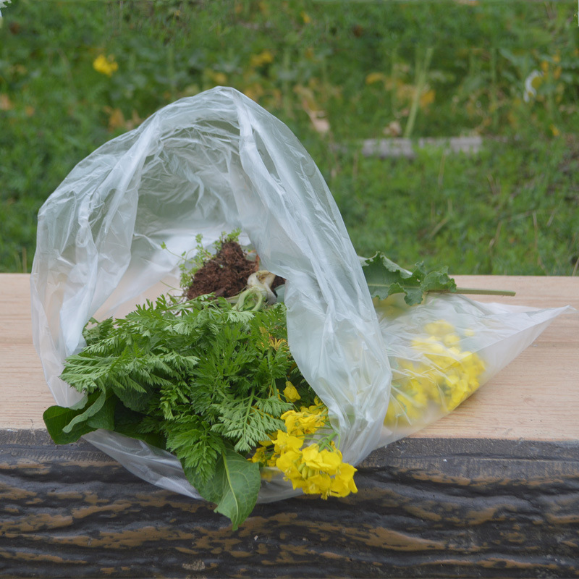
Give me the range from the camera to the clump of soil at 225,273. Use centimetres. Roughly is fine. The z-distance from the camera to the clump of soil at 225,273 is 62 cm.
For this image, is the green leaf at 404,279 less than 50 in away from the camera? Yes
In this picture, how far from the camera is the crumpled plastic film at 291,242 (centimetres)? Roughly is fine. In camera coordinates, the crumpled plastic film at 291,242 has a depth of 54 cm.
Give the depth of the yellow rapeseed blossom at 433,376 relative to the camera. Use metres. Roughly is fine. In this image, the depth of the yellow rapeseed blossom at 433,376 is roughly 0.54 m.
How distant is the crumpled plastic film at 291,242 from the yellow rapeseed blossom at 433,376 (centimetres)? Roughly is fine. The Euclidean distance from the yellow rapeseed blossom at 433,376 to the crumpled plastic film at 291,242 measures 11 cm.
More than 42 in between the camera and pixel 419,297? No
